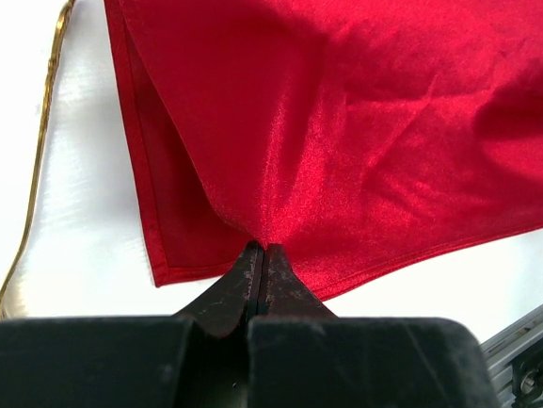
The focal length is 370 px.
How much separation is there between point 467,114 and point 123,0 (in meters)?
0.256

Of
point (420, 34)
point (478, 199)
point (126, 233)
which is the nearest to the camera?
point (126, 233)

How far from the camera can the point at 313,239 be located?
9.86 inches

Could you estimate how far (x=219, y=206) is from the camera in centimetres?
21.7

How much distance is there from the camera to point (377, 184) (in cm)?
26.9

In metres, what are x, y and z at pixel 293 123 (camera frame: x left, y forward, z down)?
(-0.013, 0.228, -0.049)

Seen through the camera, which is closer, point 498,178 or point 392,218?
point 392,218

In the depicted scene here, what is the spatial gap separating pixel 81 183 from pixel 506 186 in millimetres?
336

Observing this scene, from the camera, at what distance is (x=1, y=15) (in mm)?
172

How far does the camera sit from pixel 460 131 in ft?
0.956

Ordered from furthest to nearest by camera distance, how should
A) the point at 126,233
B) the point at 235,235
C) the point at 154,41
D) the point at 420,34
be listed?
the point at 420,34 → the point at 235,235 → the point at 126,233 → the point at 154,41

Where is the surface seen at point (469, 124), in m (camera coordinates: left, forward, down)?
(-0.160, 0.293, -0.064)

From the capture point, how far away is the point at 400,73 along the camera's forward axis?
10.17 inches

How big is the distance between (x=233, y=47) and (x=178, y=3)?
3.5 centimetres

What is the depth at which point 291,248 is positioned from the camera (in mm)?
243

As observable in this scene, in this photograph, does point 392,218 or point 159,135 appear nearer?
point 159,135

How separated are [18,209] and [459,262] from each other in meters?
0.352

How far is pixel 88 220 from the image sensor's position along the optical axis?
0.204 meters

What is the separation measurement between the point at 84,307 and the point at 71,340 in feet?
0.672

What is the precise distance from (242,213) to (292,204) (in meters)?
0.036

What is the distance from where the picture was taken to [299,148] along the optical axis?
0.768 feet

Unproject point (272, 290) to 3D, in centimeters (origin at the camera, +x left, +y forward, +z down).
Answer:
(0.0, 9.2, 2.2)

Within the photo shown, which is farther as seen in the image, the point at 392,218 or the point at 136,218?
the point at 392,218
